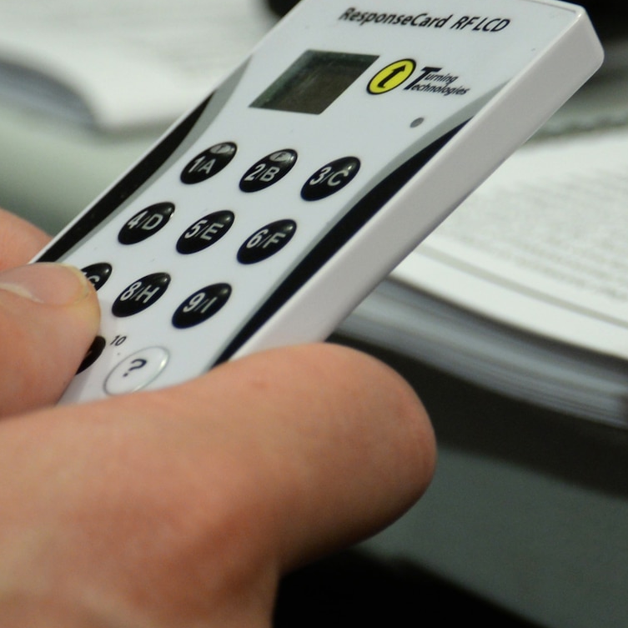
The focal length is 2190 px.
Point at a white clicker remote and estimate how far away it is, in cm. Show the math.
Pixel: (313, 170)
Endpoints: (62, 400), (548, 0)
Size in pixels = sqrt((548 - 62)^2 + (400 - 0)^2) = 629 px
Physical size ≈ 7.5 cm
Depth = focal length * physical size / size in pixels = 2190 * 7.5 / 629 = 26.1 cm
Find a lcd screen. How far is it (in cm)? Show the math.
Pixel: (313, 80)
Endpoints: (251, 107), (374, 53)
Size in pixels = sqrt((374 - 251)^2 + (107 - 53)^2) = 134 px
Physical size ≈ 1.7 cm
Depth = focal length * physical size / size in pixels = 2190 * 1.7 / 134 = 27.8 cm
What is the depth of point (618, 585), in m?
0.273
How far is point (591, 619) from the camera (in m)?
0.277
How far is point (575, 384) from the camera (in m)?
0.274
